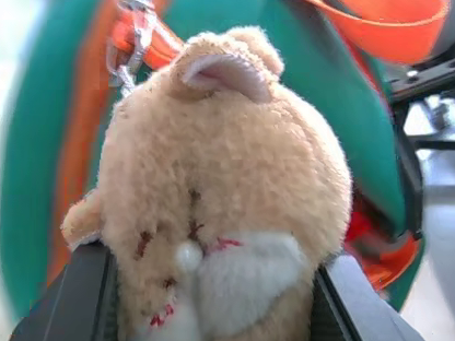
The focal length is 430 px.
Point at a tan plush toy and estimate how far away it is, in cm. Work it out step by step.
Location: (219, 203)
Edge pixels: (117, 260), (350, 191)
Span in pixels = √((350 − 117)² + (260 − 191)²) = 243 px
True span ≈ 4.6 cm
Distance = focal length × true span / span in pixels = 430 × 4.6 / 243 = 8.1 cm
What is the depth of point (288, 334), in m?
0.079
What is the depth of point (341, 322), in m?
0.067
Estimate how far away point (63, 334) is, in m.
0.065
